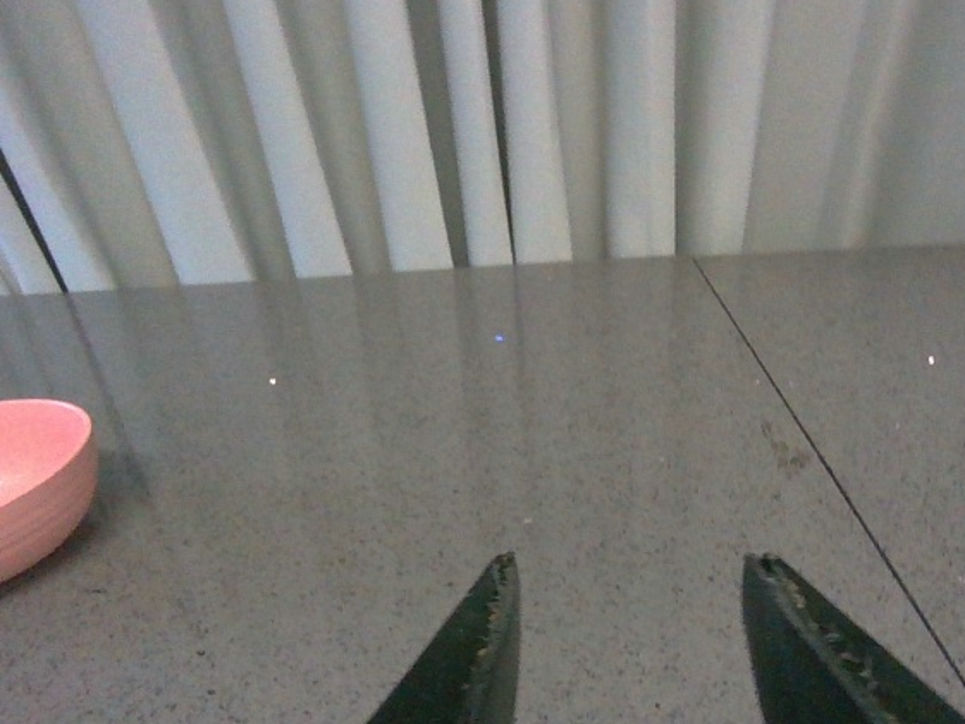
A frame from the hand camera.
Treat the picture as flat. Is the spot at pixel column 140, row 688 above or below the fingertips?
below
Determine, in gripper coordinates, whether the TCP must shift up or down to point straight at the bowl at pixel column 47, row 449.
down
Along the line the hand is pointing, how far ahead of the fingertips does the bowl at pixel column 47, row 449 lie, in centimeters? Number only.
24.3
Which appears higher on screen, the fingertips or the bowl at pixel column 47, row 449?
the bowl at pixel column 47, row 449
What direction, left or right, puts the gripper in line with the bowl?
left
